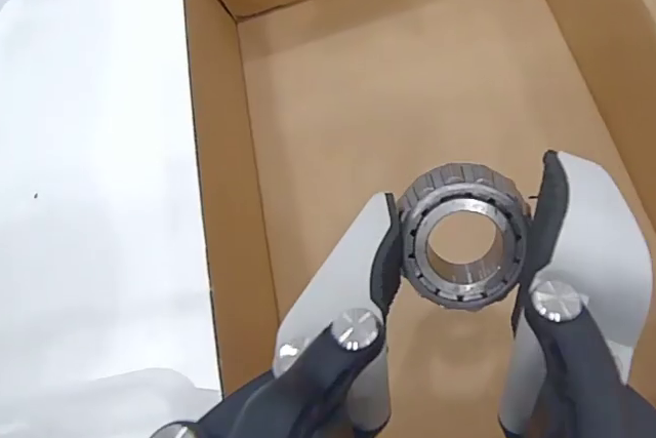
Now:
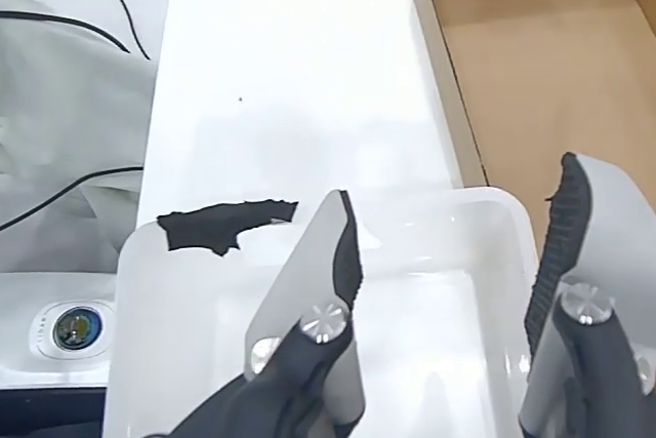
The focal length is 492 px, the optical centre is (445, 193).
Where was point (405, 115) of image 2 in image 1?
hidden
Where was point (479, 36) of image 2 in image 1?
[313, 59]
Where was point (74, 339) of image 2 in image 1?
hidden
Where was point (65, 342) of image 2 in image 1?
hidden
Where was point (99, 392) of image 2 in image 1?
out of view
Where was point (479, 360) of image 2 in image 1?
out of view
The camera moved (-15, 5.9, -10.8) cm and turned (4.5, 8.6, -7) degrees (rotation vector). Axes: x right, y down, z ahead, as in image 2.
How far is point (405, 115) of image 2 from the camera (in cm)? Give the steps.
Match in image 1: hidden, so can't triangulate
Estimated depth: about 37.9 cm
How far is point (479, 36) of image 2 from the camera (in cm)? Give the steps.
Match in image 1: (313, 59)
Lens distortion: small
With the camera's turn undone = (313, 59) rotated by (-4.5, -8.6, 7) degrees = (250, 74)
Disparity in x = 250 - 479 = -229 px
Pixels from centre = 250 - 445 = -195 px
Depth = (focal length * move right - pixels from centre * move ahead) / disparity = (492 * (-15) - (-195) * (-10.8)) / (-229) = (-7380 - 2106) / (-229) = -9486 / (-229) = 41.4 cm
